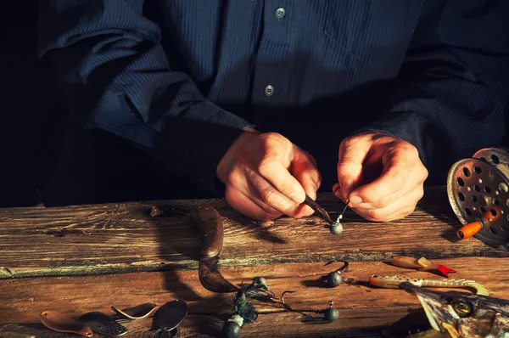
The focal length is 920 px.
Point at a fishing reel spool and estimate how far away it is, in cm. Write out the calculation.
Position in the image: (482, 195)
Endpoints: (480, 149), (484, 242)
Apparent size = √((484 - 480)² + (242 - 149)²) = 93 px
Actual size ≈ 9.4 cm
Depth = focal length × actual size / apparent size = 920 × 9.4 / 93 = 93.0 cm
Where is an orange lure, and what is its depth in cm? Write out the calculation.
Position in the image: (421, 265)
Endpoints: (392, 259), (455, 272)
Apparent size = √((455 - 392)² + (272 - 259)²) = 64 px
Actual size ≈ 6.3 cm
Depth = focal length × actual size / apparent size = 920 × 6.3 / 64 = 90.6 cm
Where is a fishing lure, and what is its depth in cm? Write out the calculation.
Position in the image: (425, 283)
Endpoints: (369, 279), (485, 288)
Apparent size = √((485 - 369)² + (288 - 279)²) = 116 px
Actual size ≈ 11.0 cm
Depth = focal length × actual size / apparent size = 920 × 11.0 / 116 = 87.2 cm
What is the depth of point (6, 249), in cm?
93.2
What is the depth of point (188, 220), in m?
0.975
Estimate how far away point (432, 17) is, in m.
1.130
